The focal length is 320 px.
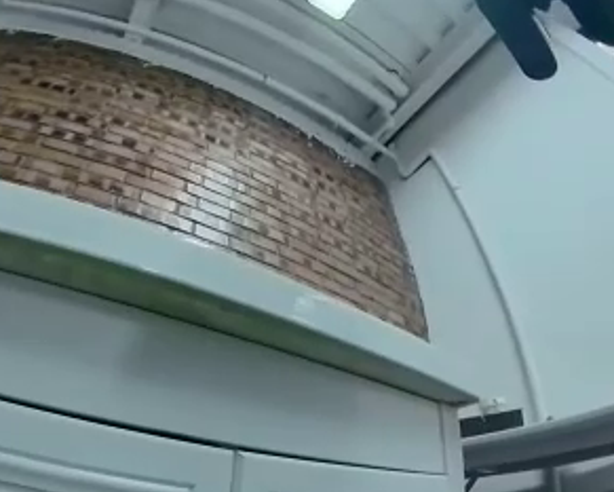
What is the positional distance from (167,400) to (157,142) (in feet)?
3.896

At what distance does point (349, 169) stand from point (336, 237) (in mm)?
712

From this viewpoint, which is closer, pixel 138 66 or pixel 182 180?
pixel 182 180

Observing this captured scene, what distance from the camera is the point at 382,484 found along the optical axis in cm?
25.8

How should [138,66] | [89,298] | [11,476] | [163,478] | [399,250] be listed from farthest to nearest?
[399,250]
[138,66]
[89,298]
[163,478]
[11,476]

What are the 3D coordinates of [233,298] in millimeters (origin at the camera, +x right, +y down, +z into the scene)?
(-52, 37, 227)

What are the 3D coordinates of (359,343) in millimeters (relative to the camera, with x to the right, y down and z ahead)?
(50, 84, 291)

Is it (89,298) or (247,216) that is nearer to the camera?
(89,298)

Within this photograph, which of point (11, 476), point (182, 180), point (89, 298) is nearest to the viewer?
point (11, 476)

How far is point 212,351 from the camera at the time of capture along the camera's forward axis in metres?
0.232

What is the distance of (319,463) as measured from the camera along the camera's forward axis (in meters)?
0.230

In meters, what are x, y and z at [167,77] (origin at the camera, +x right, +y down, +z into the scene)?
(-0.628, -0.904, 1.551)

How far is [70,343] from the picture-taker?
16.6cm

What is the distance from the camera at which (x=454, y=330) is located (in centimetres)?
154.2

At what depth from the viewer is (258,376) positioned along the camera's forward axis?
0.805ft

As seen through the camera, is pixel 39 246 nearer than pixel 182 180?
Yes

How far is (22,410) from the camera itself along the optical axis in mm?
118

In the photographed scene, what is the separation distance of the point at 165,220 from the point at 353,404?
840 mm

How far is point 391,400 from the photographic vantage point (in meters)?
0.336

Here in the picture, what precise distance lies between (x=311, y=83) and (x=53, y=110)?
1.611 meters

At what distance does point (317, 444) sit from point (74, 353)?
0.695 ft

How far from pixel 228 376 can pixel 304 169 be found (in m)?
1.551

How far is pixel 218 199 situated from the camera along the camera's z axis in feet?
3.785
